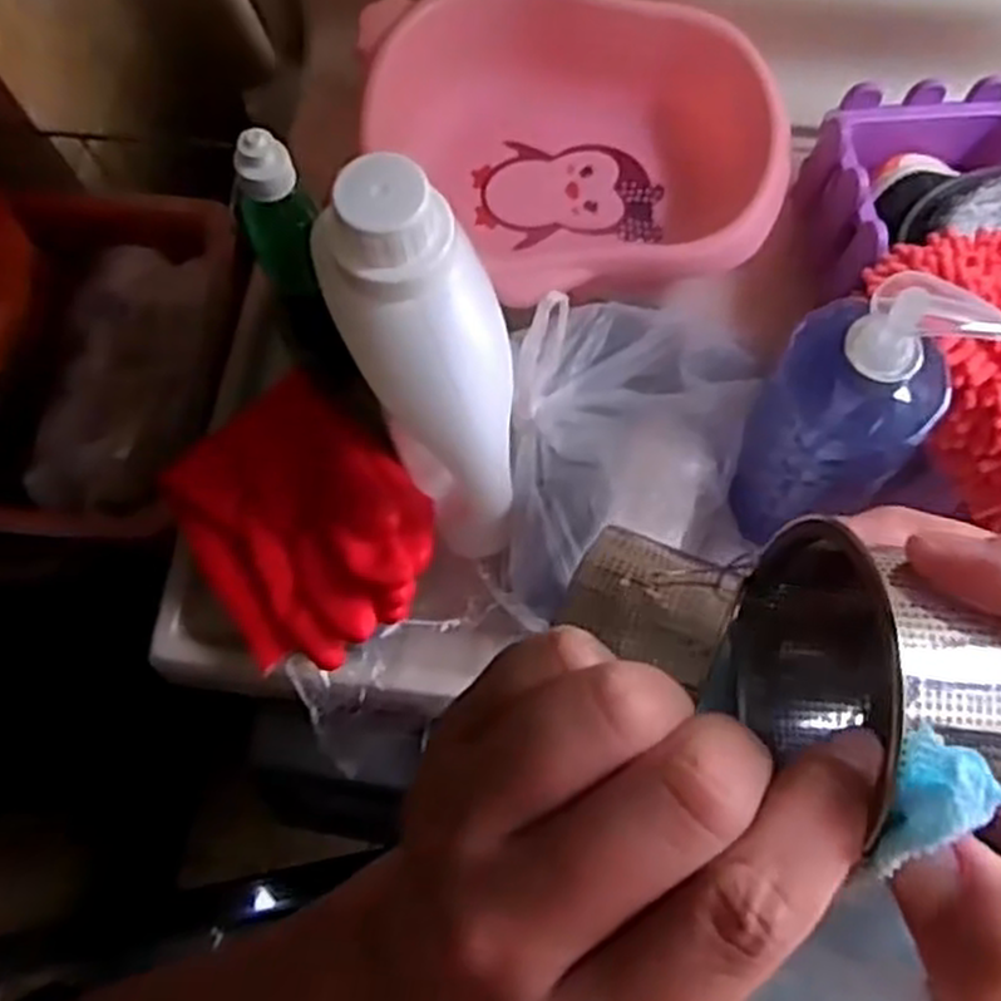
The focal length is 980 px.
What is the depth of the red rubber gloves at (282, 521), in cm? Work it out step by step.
Endpoints: (234, 416), (391, 626)
Physical size ≈ 15.6 cm
Apparent size = √((391 − 234)² + (626 − 416)²) = 262 px
Distance from the camera = focal length × physical size / apparent size = 980 × 15.6 / 262 = 58.4 cm
